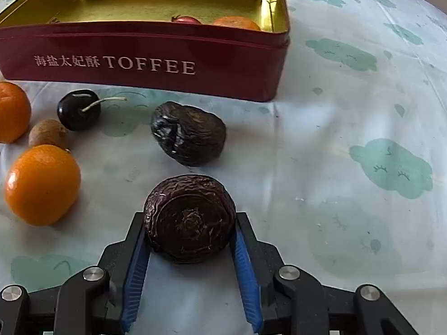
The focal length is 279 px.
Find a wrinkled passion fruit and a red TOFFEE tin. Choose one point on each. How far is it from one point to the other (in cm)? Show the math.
Wrinkled passion fruit: at (188, 133), depth ~ 12.7 cm
Red TOFFEE tin: at (142, 65), depth ~ 17.1 cm
Gap in the image plane ~ 5.6 cm
Depth gap = 17.1 - 12.7 = 4.4 cm
Distance = sqrt(gap in the image plane**2 + depth gap**2) = sqrt(5.6**2 + 4.4**2) = 7.1 cm
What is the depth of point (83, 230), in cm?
12.7
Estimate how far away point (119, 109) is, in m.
0.17
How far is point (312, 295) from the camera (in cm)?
6.4
